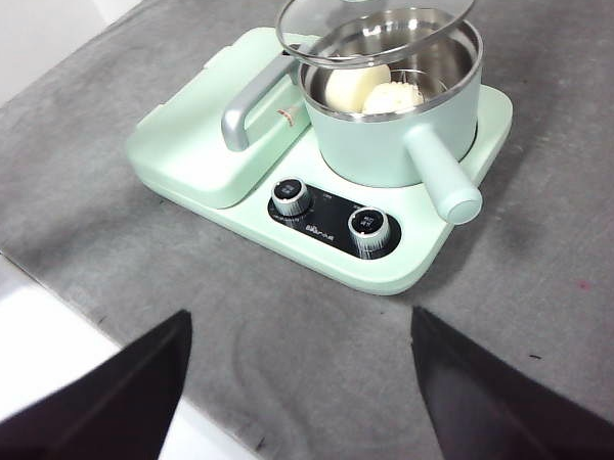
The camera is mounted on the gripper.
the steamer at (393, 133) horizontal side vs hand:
right
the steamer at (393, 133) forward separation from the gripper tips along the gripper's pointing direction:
260mm
